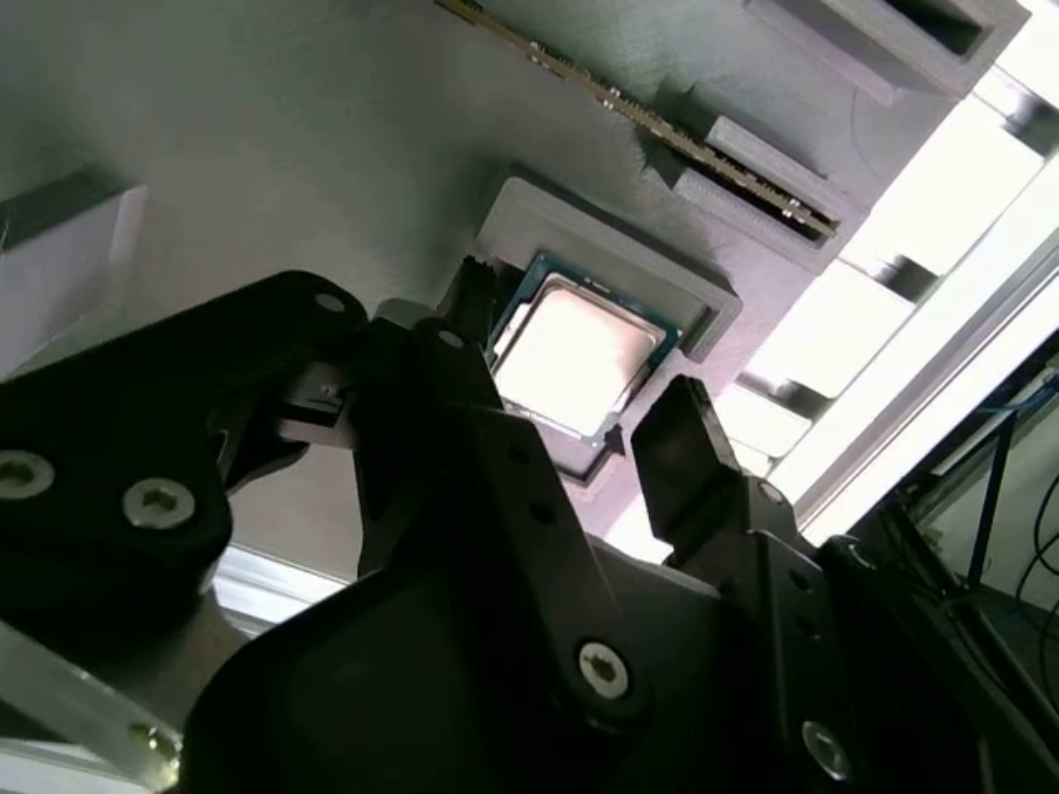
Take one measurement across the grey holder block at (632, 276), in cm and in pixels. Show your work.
True size ~ 5.8 cm
Edges: (493, 207), (728, 324)
Apparent size = sqrt((728 - 493)**2 + (324 - 207)**2) = 263 px
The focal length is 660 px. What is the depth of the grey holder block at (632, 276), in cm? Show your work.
Depth = focal length * true size / apparent size = 660 * 5.8 / 263 = 14.6 cm
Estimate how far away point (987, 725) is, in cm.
8.3
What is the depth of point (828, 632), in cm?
8.7
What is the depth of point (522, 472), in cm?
8.7
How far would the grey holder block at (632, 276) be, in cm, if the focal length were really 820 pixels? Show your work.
Depth = focal length * true size / apparent size = 820 * 5.8 / 263 = 18.1 cm
